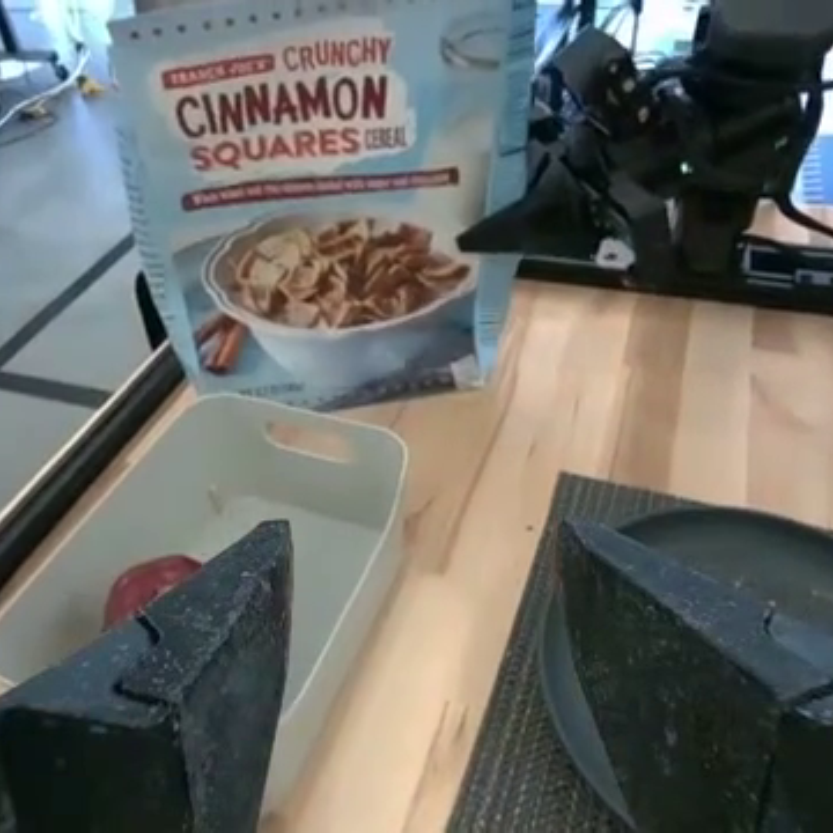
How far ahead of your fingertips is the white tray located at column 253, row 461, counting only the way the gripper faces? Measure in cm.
33.1 cm
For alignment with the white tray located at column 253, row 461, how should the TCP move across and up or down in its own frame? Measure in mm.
left 75 mm, down 125 mm
